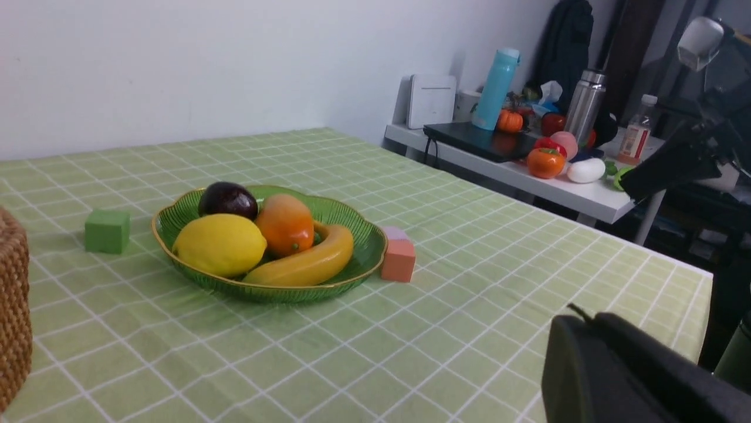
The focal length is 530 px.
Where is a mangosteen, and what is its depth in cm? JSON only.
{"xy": [227, 199], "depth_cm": 56.9}
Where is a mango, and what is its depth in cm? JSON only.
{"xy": [284, 224], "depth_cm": 56.6}
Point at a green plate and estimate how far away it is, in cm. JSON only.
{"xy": [369, 249], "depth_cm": 62.0}
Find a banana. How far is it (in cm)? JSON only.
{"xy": [305, 265], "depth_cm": 52.5}
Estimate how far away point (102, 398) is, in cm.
37.6
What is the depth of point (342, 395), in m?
0.44
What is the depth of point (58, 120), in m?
0.75
